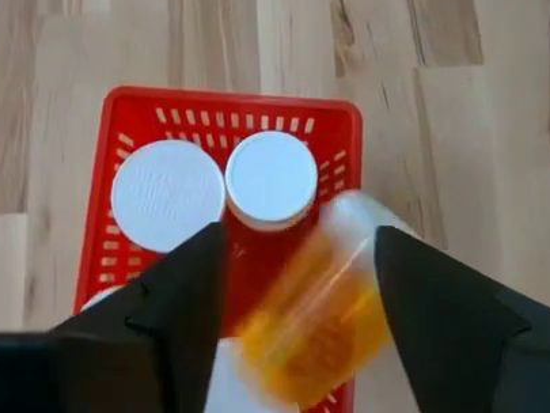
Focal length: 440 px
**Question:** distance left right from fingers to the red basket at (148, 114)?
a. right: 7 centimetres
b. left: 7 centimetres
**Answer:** b. left: 7 centimetres

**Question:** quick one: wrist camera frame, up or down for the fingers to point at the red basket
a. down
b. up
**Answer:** b. up

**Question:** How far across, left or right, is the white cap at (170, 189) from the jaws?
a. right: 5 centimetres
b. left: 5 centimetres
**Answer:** b. left: 5 centimetres

